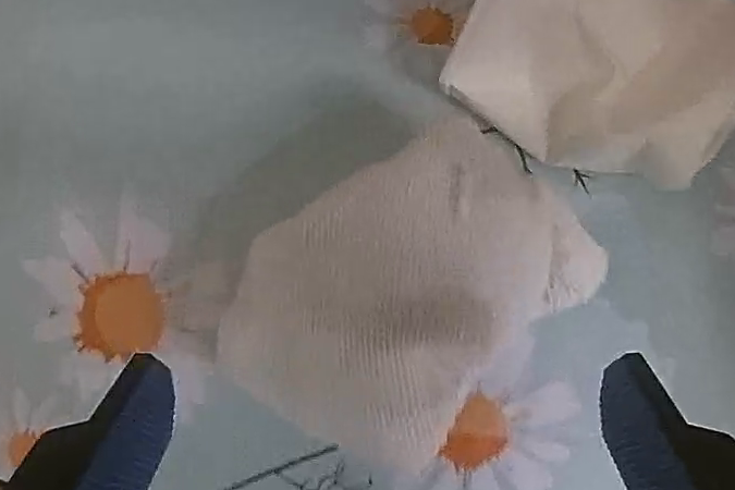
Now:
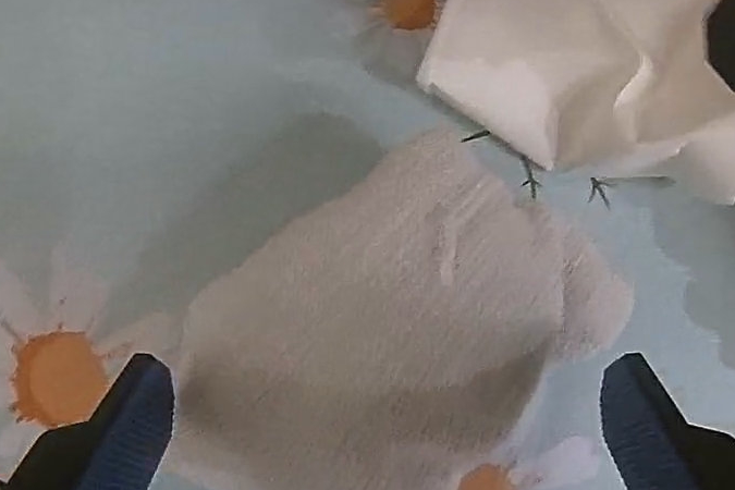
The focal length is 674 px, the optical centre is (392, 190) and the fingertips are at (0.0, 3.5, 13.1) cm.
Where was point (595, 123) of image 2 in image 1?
[577, 121]
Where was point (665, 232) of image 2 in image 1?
[638, 219]
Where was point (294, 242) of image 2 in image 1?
[332, 205]
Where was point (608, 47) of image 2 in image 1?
[592, 64]
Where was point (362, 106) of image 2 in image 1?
[391, 100]
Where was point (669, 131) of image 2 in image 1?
[632, 125]
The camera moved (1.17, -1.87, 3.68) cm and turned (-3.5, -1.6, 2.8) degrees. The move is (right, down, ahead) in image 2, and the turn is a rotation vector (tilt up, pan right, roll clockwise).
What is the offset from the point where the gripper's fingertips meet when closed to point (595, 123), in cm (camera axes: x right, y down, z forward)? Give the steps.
In image 1: (577, 121)
Lens distortion: small
With the camera's turn undone = (577, 121) rotated by (3.5, 1.6, -2.8) degrees = (594, 69)
Parallax in y = 69 - 123 = -54 px
Pixels from centre = 69 - 190 = -121 px
Depth = (focal length * move down - pixels from centre * move ahead) / parallax = (674 * (-1.87) - (-121) * 3.68) / (-54) = (-1260.38 - (-445.28)) / (-54) = -815.1 / (-54) = 15.1 cm
Right of the camera ~ 4.7 cm
Down from the camera ~ -1.6 cm
Offset = (right, down, depth) - fingertips = (4.7, -1.6, 15.1) - (0.0, 3.5, 13.1) = (4.7, -5.1, 2.0) cm
Between the fingers? no
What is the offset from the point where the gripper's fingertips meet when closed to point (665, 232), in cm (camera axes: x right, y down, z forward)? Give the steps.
In image 1: (638, 219)
Lens distortion: large, but it has little effect on this depth
With the camera's turn undone = (638, 219) rotated by (3.5, 1.6, -2.8) degrees = (660, 165)
Parallax in y = 165 - 232 = -67 px
Pixels from centre = 165 - 190 = -25 px
Depth = (focal length * move down - pixels from centre * move ahead) / parallax = (674 * (-1.87) - (-25) * 3.68) / (-67) = (-1260.38 - (-92)) / (-67) = -1168.38 / (-67) = 17.4 cm
Right of the camera ~ 7.6 cm
Down from the camera ~ 1.2 cm
Offset = (right, down, depth) - fingertips = (7.6, 1.2, 17.4) - (0.0, 3.5, 13.1) = (7.6, -2.3, 4.3) cm
Between the fingers? no
